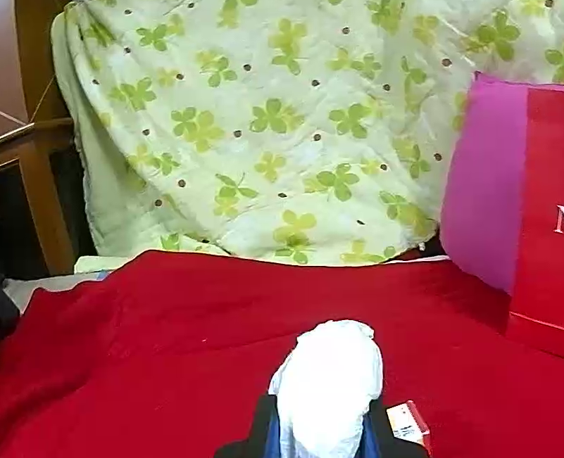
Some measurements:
viewer distance to the red cloth located at [104, 376]: 61 cm
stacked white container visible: no
green floral quilt position in the image: [301, 60]
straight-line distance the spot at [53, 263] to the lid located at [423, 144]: not in the image
crumpled white tissue wad visible: yes
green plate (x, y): no green plate in this image
